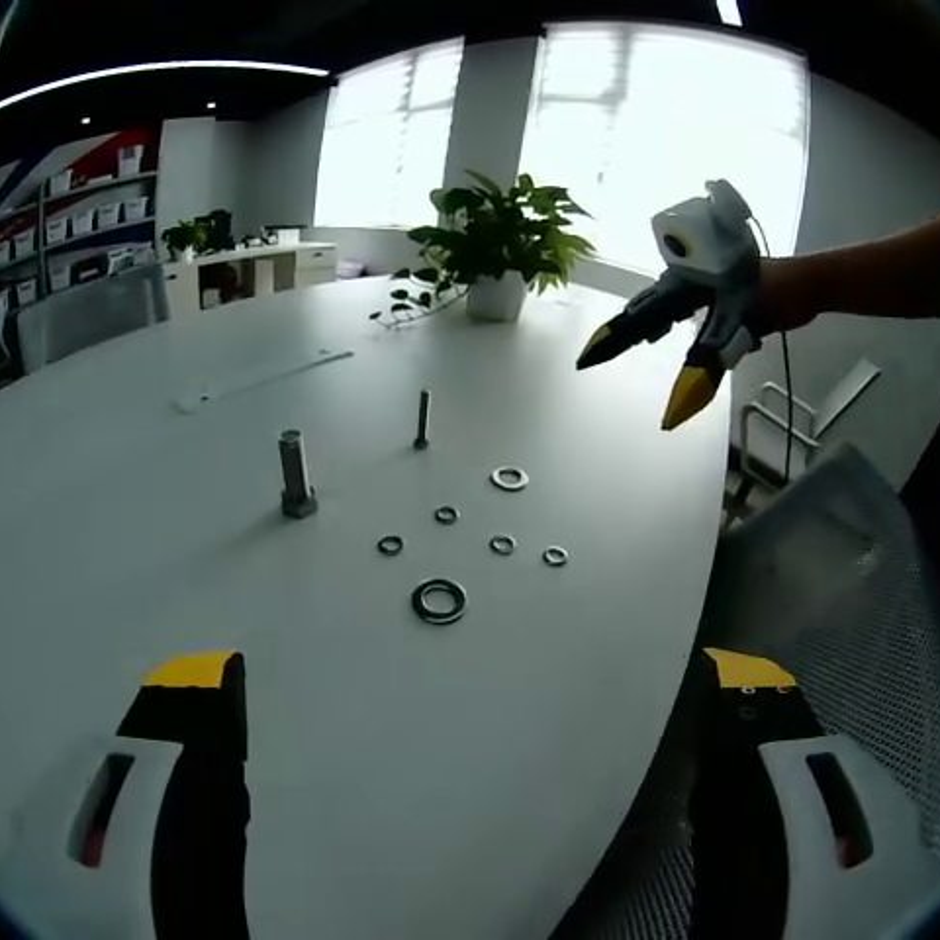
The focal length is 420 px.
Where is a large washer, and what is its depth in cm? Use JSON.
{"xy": [439, 602], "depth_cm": 26.1}
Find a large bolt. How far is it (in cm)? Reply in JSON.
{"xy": [292, 476], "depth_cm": 29.6}
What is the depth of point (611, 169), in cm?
194.2
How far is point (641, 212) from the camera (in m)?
1.980
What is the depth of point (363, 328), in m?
0.759
